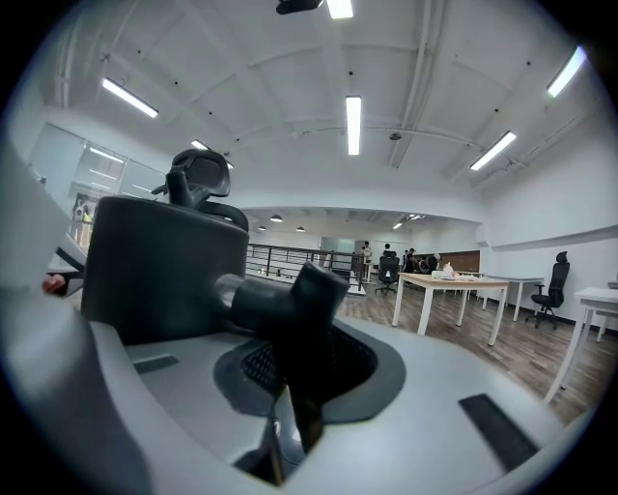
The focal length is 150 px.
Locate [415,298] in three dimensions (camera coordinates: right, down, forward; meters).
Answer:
(2.720, 1.396, 3.150)

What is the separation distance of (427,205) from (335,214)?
2.639 metres

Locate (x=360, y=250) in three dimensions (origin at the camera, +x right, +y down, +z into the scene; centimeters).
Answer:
(159.0, 21.6, 442.6)

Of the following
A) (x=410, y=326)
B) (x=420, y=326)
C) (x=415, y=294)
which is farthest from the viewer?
(x=415, y=294)

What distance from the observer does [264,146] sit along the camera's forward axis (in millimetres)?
3732

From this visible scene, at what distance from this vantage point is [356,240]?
4.439 m

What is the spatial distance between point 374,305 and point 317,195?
3.103m

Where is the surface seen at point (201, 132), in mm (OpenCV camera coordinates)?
(-3045, -3117, 2932)

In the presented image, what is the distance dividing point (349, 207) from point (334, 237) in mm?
1143

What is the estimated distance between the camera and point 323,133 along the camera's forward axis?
10.220 feet

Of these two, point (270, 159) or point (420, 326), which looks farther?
point (270, 159)

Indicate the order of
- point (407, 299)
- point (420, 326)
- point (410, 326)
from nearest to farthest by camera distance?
point (420, 326), point (410, 326), point (407, 299)

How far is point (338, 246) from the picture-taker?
4.546 m

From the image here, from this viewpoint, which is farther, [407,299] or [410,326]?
[407,299]

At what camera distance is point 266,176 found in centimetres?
436.2

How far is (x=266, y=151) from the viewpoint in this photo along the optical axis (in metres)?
3.921

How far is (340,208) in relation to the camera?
12.509 ft

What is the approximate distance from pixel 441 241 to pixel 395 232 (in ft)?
5.303

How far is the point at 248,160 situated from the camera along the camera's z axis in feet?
14.440

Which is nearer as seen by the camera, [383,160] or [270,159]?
[383,160]

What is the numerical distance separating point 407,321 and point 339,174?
372.8cm

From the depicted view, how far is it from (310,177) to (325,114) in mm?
1722

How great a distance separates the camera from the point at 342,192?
3.785m
